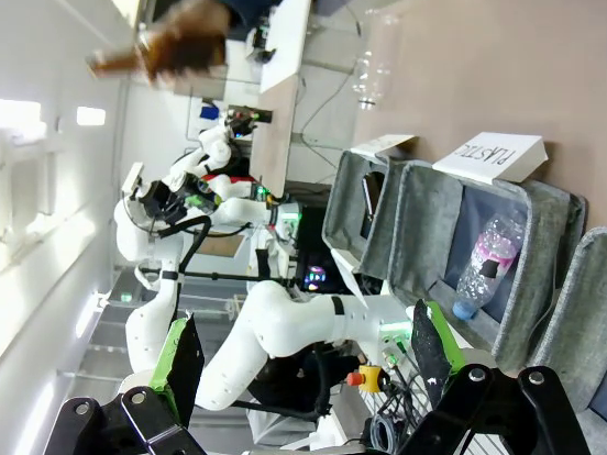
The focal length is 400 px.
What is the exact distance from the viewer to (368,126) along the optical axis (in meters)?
0.976

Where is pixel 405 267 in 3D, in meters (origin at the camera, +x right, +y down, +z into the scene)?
(0.169, 0.066, 0.649)

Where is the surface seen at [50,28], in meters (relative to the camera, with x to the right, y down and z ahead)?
(-2.037, -1.621, 2.491)

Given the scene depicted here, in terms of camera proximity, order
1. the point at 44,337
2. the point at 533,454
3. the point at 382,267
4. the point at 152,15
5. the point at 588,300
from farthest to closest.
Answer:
the point at 152,15, the point at 44,337, the point at 382,267, the point at 588,300, the point at 533,454

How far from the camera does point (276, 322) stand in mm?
861

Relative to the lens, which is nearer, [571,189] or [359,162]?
[571,189]

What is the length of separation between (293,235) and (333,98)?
1.299m

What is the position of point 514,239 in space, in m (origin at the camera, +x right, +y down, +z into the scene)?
(0.273, 0.015, 0.471)

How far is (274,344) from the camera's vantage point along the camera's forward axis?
2.847ft

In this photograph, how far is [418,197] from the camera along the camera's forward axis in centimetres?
62.3

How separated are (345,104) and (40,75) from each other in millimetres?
2417

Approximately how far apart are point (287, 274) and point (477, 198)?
1.507m

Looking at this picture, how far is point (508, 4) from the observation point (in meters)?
0.482

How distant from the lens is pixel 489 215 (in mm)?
540

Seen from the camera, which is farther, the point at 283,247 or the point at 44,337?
the point at 44,337

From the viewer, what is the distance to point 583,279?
0.989ft

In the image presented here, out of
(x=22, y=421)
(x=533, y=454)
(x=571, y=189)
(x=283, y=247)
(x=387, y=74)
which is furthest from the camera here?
(x=22, y=421)

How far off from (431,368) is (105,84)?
5.252 meters

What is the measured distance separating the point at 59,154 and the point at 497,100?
3.699 metres

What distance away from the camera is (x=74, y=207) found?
3.675 m

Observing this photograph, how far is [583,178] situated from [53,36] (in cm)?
359.9

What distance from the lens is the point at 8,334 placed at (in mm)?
2130

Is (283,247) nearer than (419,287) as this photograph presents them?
No
